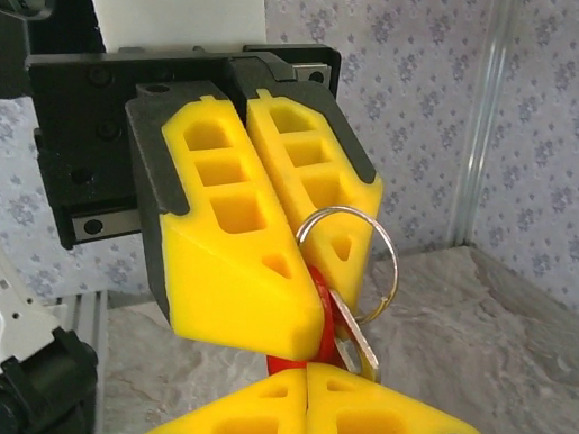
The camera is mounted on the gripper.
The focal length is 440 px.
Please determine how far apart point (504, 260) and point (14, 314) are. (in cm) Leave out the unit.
83.0

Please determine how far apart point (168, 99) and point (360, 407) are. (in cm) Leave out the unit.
8.5

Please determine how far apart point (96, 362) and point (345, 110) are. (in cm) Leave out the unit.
55.2

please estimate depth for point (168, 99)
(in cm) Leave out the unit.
11.2

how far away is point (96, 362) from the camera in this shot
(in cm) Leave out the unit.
44.5

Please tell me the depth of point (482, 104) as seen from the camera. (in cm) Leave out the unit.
84.2

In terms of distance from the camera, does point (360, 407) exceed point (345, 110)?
no

